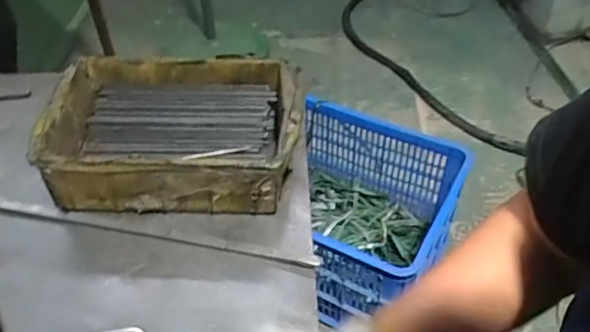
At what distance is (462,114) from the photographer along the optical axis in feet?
5.762

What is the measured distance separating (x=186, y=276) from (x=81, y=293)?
0.299ft

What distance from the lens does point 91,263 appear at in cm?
49.7

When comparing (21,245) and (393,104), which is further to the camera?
(393,104)

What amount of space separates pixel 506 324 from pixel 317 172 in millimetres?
1114

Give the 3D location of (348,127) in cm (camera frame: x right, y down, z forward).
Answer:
(13.4, -9.8, 133.8)

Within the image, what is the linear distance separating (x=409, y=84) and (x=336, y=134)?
659 mm

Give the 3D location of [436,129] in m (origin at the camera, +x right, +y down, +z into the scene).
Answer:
(0.444, -0.113, 1.663)

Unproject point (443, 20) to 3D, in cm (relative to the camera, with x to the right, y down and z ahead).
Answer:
(56.6, -55.3, 202.1)

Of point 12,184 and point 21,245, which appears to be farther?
point 12,184

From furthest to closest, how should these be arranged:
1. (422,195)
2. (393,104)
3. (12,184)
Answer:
(393,104) → (422,195) → (12,184)

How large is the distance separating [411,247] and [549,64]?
30.18 inches

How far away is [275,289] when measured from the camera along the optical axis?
18.71 inches

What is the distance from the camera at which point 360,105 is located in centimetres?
198.7

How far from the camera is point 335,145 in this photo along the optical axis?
1401 millimetres

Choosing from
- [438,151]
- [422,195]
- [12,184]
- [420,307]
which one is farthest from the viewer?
[422,195]

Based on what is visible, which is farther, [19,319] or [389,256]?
[389,256]

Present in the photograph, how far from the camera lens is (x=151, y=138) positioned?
1.925 feet

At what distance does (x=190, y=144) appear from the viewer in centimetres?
59.3

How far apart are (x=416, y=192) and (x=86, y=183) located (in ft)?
3.155

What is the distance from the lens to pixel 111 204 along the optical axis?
1.733ft

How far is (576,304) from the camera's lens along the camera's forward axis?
0.304 meters

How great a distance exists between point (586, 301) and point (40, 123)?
48.4cm
